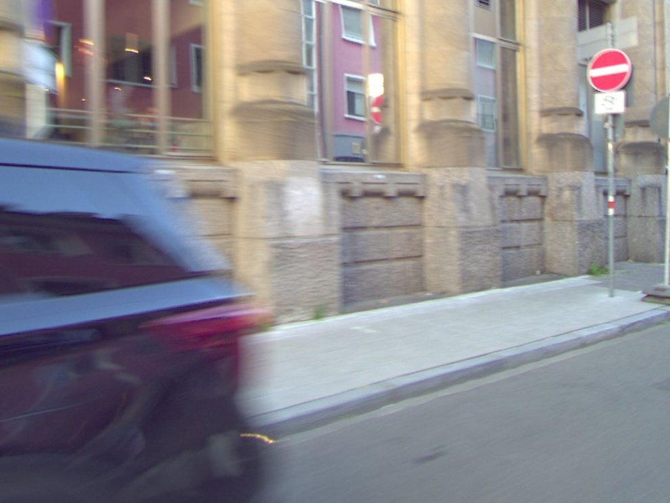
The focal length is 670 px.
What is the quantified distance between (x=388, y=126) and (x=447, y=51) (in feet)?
4.58

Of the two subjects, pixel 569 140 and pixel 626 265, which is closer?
pixel 569 140

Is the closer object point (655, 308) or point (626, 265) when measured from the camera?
point (655, 308)

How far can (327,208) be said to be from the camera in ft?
25.7

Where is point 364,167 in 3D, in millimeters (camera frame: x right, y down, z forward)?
(421, -1155, 9484)

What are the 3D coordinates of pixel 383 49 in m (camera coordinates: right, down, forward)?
(0.78, -3.09, 10.52)

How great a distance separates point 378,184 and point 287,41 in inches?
95.8

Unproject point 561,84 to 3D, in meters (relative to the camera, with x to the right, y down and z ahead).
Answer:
(4.04, -2.89, 12.17)

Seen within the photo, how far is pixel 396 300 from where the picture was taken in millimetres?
8886

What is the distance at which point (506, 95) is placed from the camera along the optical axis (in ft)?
42.0

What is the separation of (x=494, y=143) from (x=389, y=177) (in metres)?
3.70

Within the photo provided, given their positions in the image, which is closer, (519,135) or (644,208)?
(519,135)

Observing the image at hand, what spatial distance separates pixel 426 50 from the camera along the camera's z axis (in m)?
9.93

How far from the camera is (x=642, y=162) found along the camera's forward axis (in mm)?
14439

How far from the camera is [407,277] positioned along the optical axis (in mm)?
9668

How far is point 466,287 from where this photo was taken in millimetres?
9696

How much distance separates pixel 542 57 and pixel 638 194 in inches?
160

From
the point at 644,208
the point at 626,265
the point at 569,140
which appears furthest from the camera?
the point at 644,208

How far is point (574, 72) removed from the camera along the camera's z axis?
39.9 feet

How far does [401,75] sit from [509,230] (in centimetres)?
322

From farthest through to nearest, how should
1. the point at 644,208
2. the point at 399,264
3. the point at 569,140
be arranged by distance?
the point at 644,208 > the point at 569,140 > the point at 399,264

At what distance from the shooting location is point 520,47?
1234 centimetres

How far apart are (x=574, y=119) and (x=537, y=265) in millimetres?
2602
